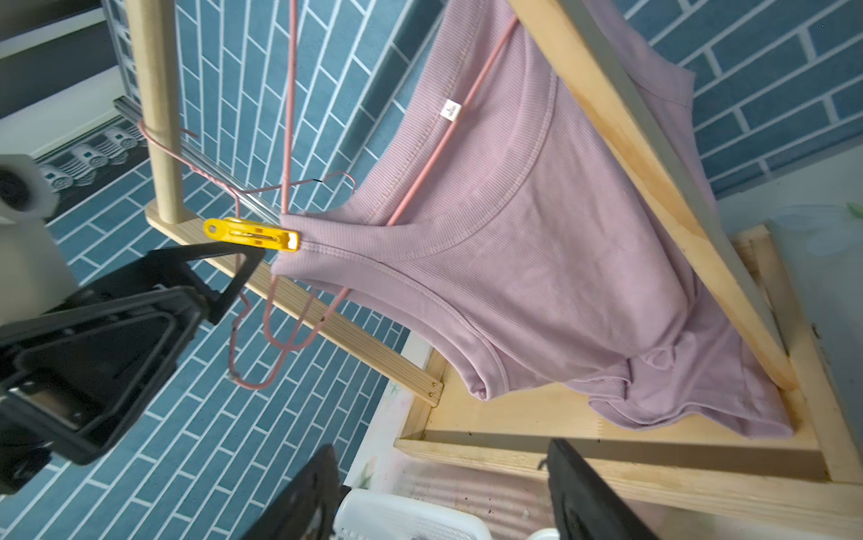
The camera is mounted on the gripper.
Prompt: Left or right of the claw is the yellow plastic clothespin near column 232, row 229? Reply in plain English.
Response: Relative to my fingers, the yellow plastic clothespin near column 232, row 229 is on my left.

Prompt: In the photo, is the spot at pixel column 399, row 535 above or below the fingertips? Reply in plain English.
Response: In the photo, the spot at pixel column 399, row 535 is below the fingertips.

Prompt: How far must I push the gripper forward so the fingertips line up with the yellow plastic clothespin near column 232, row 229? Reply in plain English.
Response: The forward distance from the fingertips along the gripper's pointing direction to the yellow plastic clothespin near column 232, row 229 is 0.127 m.

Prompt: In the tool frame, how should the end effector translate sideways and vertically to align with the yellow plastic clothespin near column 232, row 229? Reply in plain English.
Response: Aligning the claw with the yellow plastic clothespin near column 232, row 229 in gripper coordinates takes 0.135 m to the left and 0.027 m up.

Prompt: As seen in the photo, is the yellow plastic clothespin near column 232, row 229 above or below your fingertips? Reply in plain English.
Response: In the photo, the yellow plastic clothespin near column 232, row 229 is above the fingertips.

